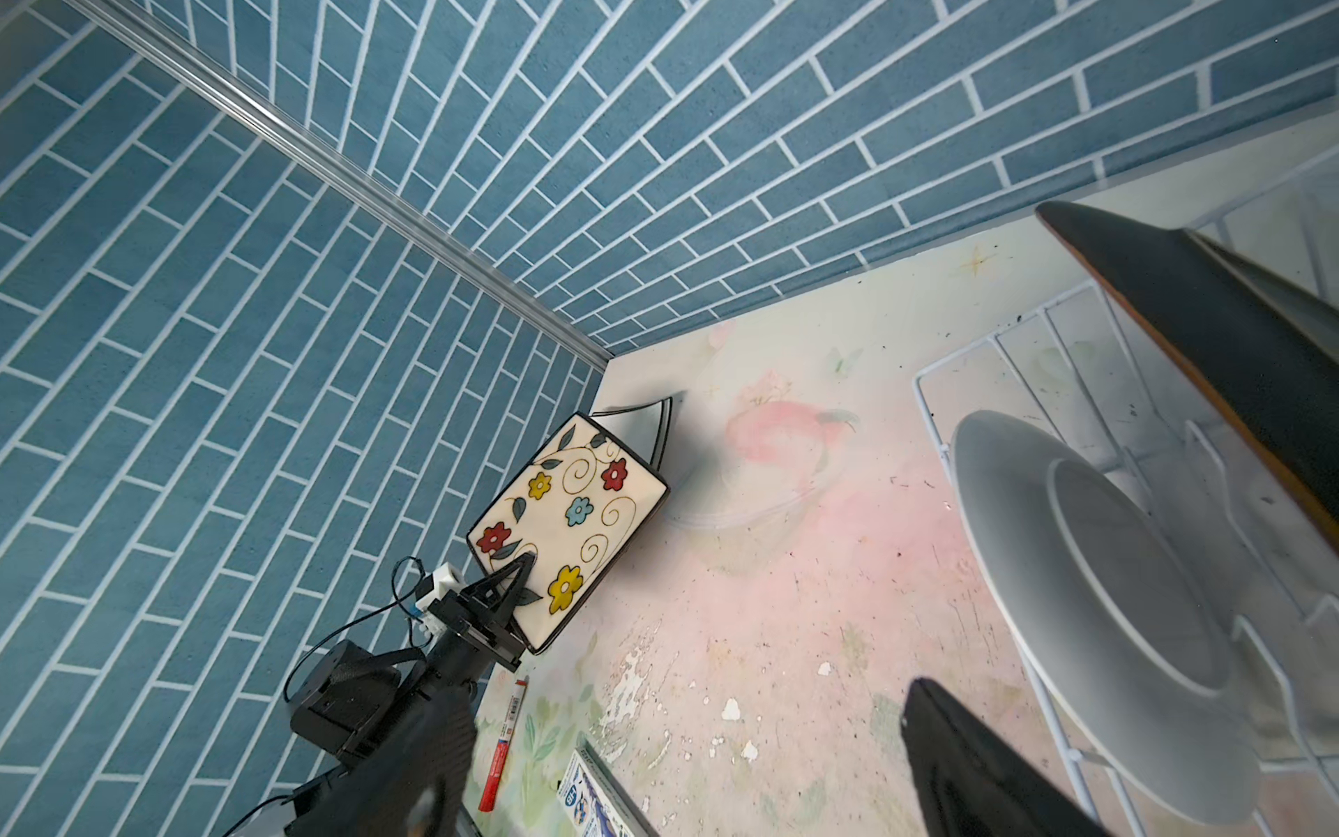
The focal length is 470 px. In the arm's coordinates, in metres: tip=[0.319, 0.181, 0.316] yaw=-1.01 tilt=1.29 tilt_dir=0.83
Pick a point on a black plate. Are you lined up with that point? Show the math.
Black plate: at (1194, 319)
Where the gripper would land if lowered straight down: (1049, 810)
Error right in the picture: about 0.130 m
Error up in the picture: about 0.096 m
Picture right, in the arm's axes = (cos(yaw), sin(yaw)) = (cos(-1.01), sin(-1.01)) = (0.532, -0.847)
Picture up, in the arm's axes = (-sin(yaw), cos(yaw)) = (0.847, 0.532)
Move = error right * picture right + error up * picture up = 0.130 * (0.532, -0.847) + 0.096 * (0.847, 0.532) = (0.150, -0.059) m
Target = tip + move = (0.319, 0.181) + (0.150, -0.059) = (0.469, 0.122) m
Length of the move = sqrt(0.150^2 + (-0.059)^2) = 0.161 m
Lined up (within 0.02 m)? 0.161 >= 0.02, so no
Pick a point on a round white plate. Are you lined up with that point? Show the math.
Round white plate: at (1086, 579)
Where the gripper would land if lowered straight down: (1049, 810)
Error right in the picture: about 0.071 m
Error up in the picture: about 0.062 m
Picture right, in the arm's axes = (cos(yaw), sin(yaw)) = (cos(-1.01), sin(-1.01)) = (0.532, -0.847)
Picture up, in the arm's axes = (-sin(yaw), cos(yaw)) = (0.847, 0.532)
Move = error right * picture right + error up * picture up = 0.071 * (0.532, -0.847) + 0.062 * (0.847, 0.532) = (0.090, -0.027) m
Target = tip + move = (0.319, 0.181) + (0.090, -0.027) = (0.409, 0.154) m
Length of the move = sqrt(0.090^2 + (-0.027)^2) = 0.094 m
Lined up (within 0.02 m)? 0.094 >= 0.02, so no
